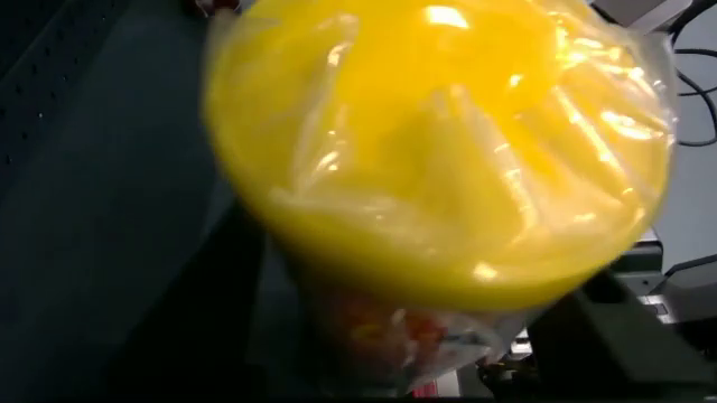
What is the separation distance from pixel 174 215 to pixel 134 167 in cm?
6.5

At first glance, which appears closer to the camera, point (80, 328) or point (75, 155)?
point (80, 328)

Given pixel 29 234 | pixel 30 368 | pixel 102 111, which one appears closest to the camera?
pixel 30 368

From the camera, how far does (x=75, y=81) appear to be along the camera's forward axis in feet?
1.171

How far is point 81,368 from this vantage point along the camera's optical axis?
0.219 metres

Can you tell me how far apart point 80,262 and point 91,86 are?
0.668ft

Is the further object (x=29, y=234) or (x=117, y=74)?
(x=117, y=74)

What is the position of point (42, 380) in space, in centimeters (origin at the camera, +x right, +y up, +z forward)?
(-18.4, -9.9, 21.4)

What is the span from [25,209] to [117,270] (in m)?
0.097

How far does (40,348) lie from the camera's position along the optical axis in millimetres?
223

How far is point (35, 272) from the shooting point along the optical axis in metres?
0.250

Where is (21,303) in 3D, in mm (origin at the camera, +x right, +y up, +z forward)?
(-218, -60, 237)

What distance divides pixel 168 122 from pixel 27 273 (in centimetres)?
15.9

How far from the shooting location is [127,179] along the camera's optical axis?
0.975 ft

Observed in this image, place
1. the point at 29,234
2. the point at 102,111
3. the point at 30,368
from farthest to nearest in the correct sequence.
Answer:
1. the point at 102,111
2. the point at 29,234
3. the point at 30,368

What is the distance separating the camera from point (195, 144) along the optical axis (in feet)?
1.056

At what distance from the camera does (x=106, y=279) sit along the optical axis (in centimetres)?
25.0

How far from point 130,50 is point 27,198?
0.197m

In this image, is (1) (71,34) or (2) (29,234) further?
(1) (71,34)

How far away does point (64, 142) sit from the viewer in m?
0.317

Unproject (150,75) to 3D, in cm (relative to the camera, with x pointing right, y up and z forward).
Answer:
(-21.2, 13.8, 37.2)

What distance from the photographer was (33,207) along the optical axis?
278mm

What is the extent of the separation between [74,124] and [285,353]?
0.284 metres
